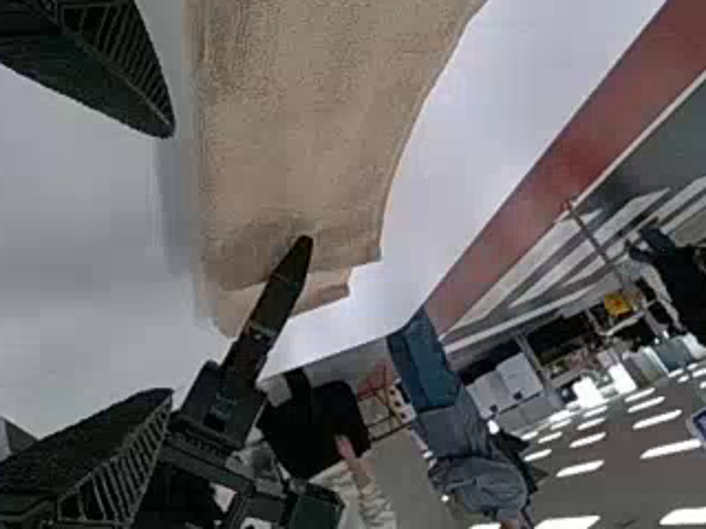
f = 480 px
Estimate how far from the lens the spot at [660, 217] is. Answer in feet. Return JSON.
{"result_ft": 17.4}
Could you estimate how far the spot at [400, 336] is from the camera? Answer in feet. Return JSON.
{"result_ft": 8.5}
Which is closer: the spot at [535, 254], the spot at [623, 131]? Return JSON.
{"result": "spot at [623, 131]"}
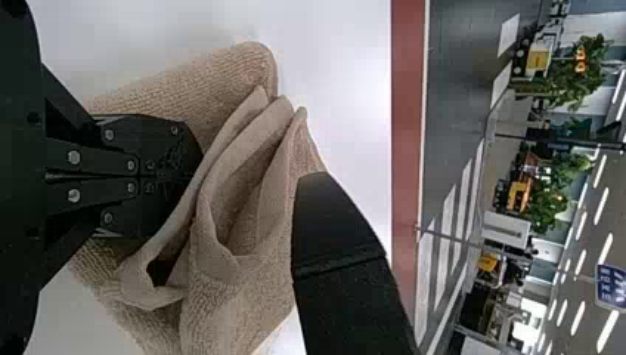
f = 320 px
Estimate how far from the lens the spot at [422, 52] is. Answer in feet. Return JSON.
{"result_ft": 9.0}
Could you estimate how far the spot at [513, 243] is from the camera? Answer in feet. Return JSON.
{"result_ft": 21.8}
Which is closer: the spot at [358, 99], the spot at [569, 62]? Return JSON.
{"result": "spot at [358, 99]"}
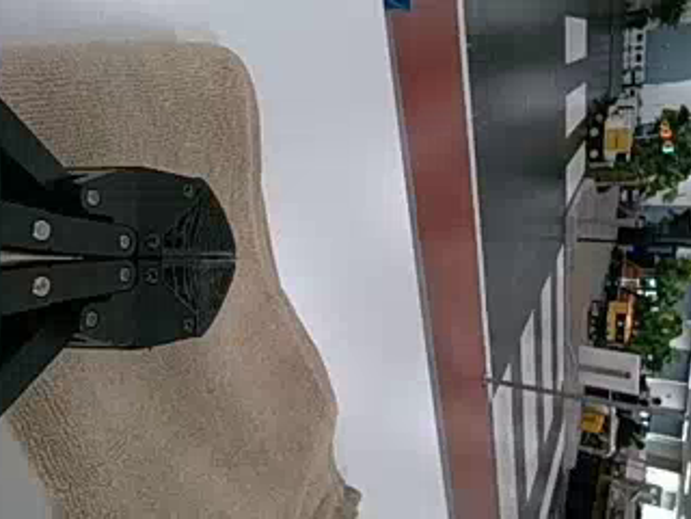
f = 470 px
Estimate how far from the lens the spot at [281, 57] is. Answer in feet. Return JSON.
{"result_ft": 1.1}
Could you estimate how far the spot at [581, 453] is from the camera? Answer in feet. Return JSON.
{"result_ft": 27.1}
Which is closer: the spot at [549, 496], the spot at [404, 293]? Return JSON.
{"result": "spot at [404, 293]"}
